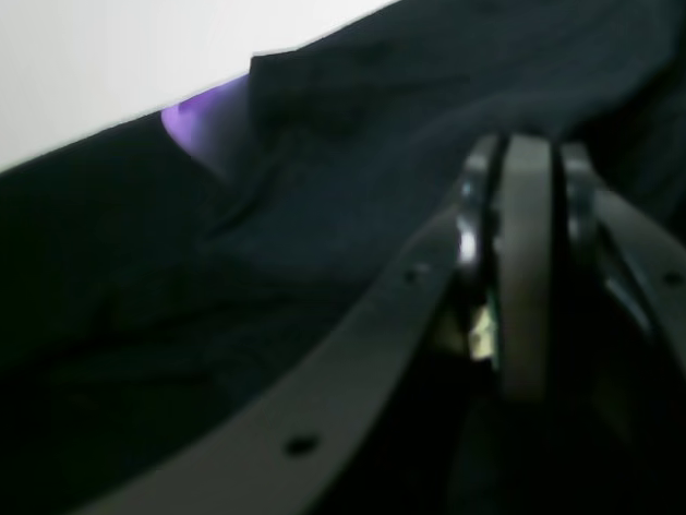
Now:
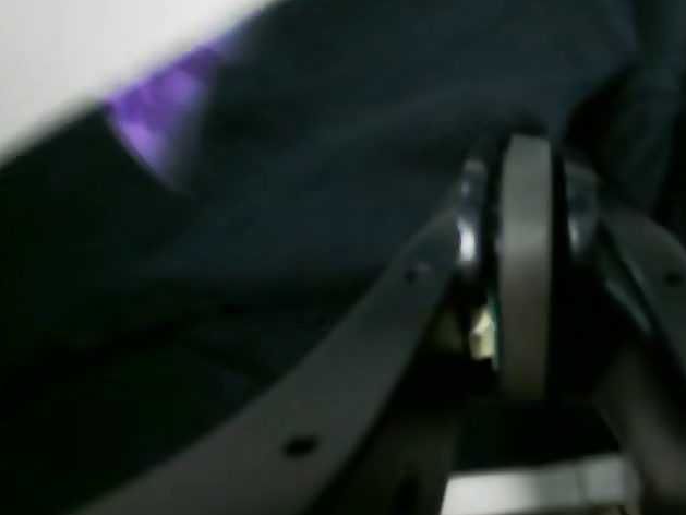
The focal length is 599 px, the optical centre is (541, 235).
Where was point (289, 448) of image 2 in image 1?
on the gripper
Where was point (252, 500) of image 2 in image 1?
on the gripper
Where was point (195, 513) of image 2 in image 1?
on the gripper
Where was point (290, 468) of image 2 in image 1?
on the gripper
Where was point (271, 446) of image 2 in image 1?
on the gripper
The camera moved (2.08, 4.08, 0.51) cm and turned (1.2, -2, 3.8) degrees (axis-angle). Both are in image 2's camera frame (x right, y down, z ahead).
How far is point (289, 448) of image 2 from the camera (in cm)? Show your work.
Match in image 1: it moves with the camera, so can't triangulate
Depth by eye ~ 5.8 cm
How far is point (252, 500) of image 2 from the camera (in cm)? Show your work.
Match in image 1: it moves with the camera, so can't triangulate
Depth by eye ~ 5.0 cm
